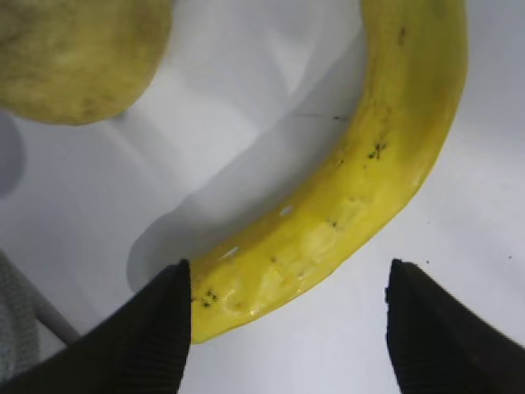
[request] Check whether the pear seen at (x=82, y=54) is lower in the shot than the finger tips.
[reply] no
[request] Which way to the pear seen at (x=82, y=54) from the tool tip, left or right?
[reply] left
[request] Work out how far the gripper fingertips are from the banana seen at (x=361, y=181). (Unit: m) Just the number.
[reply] 0.052
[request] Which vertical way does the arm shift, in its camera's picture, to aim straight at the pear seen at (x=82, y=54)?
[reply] up
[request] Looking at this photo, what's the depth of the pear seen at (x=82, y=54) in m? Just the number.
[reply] 0.132
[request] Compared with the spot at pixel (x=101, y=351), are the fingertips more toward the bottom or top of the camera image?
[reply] top
